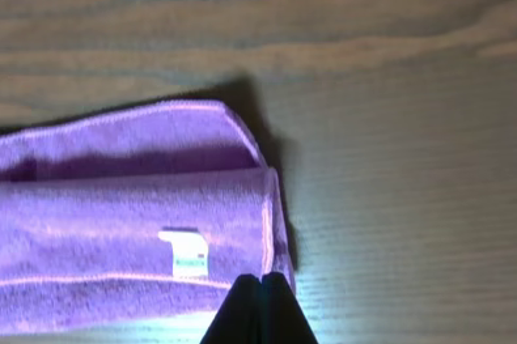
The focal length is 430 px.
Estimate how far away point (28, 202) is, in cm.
22.9
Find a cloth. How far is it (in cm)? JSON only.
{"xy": [94, 220], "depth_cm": 22.6}
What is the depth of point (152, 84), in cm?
23.7
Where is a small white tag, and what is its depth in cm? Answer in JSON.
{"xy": [190, 249], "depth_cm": 23.2}
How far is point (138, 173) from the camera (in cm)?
24.3
